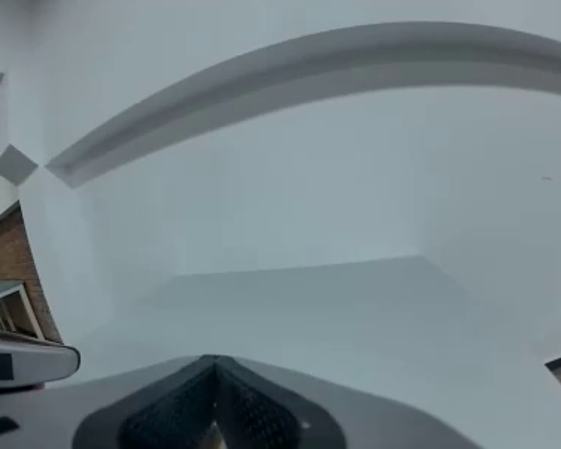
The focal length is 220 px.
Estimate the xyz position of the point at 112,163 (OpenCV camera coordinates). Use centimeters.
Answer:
(-80.8, -33.2, 90.0)

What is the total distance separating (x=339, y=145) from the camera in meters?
0.798

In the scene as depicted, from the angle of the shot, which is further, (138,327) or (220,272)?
(220,272)

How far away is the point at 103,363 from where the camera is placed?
1.116ft

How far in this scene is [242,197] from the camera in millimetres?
863

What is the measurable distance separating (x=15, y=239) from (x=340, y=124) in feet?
8.521

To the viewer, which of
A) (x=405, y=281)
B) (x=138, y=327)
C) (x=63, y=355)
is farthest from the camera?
(x=405, y=281)

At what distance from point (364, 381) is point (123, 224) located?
1.150 meters

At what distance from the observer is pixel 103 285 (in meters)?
1.031

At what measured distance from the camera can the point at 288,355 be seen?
38.3 cm

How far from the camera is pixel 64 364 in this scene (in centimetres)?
9.0

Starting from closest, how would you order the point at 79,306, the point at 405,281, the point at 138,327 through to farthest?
1. the point at 138,327
2. the point at 405,281
3. the point at 79,306

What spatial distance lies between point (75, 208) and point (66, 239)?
0.199 meters

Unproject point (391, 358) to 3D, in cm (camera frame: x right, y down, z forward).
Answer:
(19.8, 21.6, 34.1)

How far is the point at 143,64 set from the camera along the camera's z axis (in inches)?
26.02

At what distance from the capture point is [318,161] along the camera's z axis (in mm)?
815

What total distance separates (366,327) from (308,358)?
150 millimetres

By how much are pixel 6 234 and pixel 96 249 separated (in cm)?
152.0

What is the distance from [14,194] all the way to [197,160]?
1.541 metres

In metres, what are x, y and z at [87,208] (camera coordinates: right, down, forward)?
(-1.061, -0.121, 0.958)

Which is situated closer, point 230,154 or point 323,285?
point 323,285

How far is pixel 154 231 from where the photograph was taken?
3.055 feet

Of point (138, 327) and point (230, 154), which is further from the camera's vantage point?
point (230, 154)
